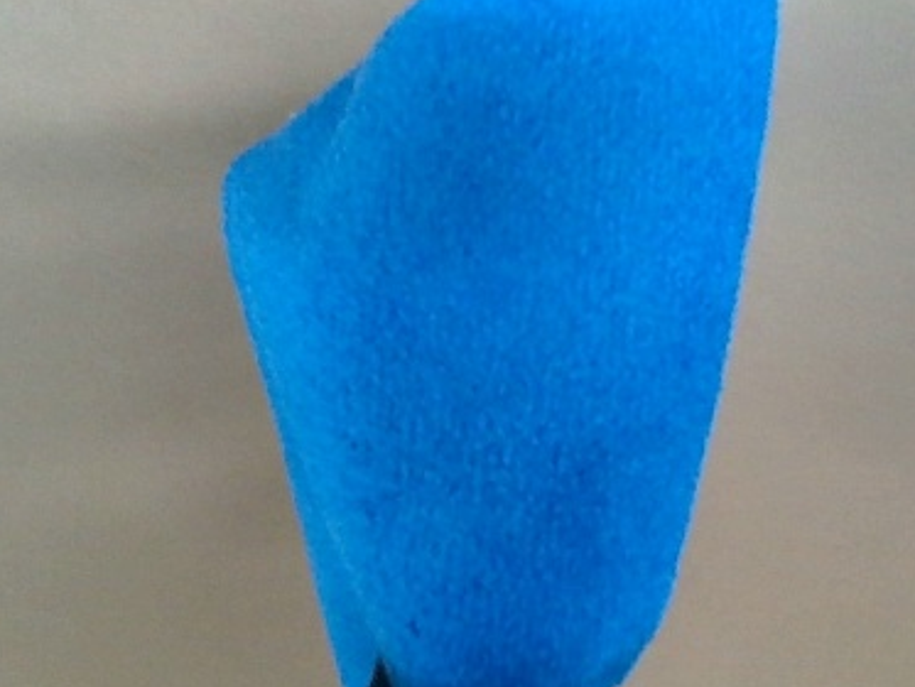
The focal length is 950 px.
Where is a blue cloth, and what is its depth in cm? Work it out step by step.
Location: (489, 241)
Edge pixels: (225, 215), (735, 303)
Apparent size = √((735 - 225)² + (303 - 215)²) = 518 px
True size ≈ 6.8 cm
Depth = focal length · true size / apparent size = 950 · 6.8 / 518 = 12.5 cm
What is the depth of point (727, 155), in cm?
12.0
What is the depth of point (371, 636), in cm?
12.7
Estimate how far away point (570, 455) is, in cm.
12.0
